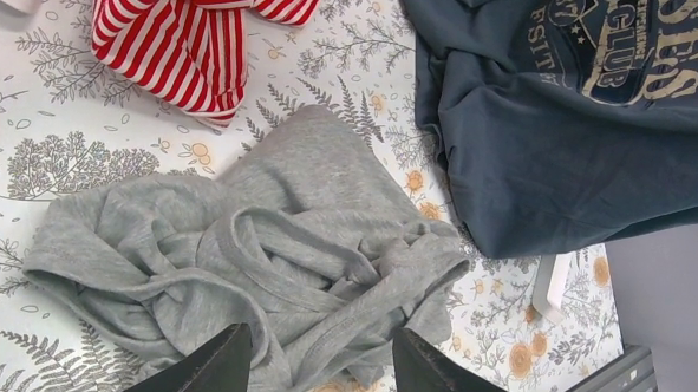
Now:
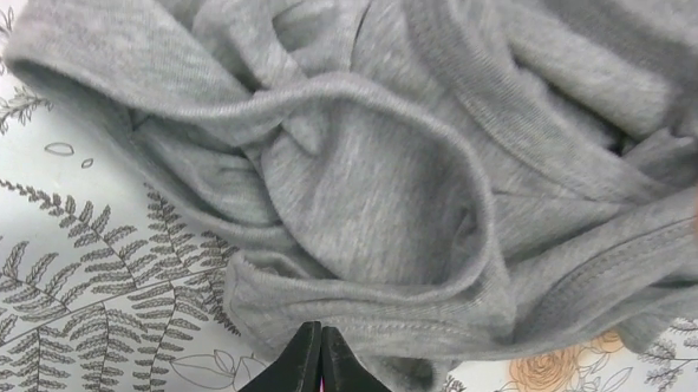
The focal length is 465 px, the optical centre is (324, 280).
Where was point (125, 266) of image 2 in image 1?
[67, 373]
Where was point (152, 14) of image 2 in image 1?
[100, 245]
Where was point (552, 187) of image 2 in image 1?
[296, 307]
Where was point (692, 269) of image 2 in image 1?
[375, 340]
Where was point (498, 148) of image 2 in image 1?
[267, 292]
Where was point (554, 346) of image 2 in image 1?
[311, 385]
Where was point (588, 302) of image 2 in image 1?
[319, 358]
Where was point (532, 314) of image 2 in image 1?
[297, 369]
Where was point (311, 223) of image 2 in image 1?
[181, 336]
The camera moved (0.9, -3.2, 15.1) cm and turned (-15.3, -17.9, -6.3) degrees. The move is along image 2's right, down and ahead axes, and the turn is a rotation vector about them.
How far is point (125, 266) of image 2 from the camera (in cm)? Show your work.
In image 1: (67, 373)
Lens distortion: small
With the camera's turn undone = (67, 373) rotated by (15.3, 17.9, 6.3) degrees = (234, 226)
Disparity in x = 234 - 125 = 109 px
Pixels from centre = 234 - 324 = -90 px
Depth = (focal length * move right - pixels from centre * move ahead) / disparity = (465 * 0.9 - (-90) * 15.1) / 109 = (418.5 - (-1359)) / 109 = 1777.5 / 109 = 16.3 cm
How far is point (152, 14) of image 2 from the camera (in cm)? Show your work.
In image 1: (100, 245)
Lens distortion: small
With the camera's turn undone = (100, 245) rotated by (15.3, 17.9, 6.3) degrees = (264, 107)
Disparity in x = 264 - 152 = 112 px
Pixels from centre = 264 - 324 = -60 px
Depth = (focal length * move right - pixels from centre * move ahead) / disparity = (465 * 0.9 - (-60) * 15.1) / 112 = (418.5 - (-906)) / 112 = 1324.5 / 112 = 11.8 cm
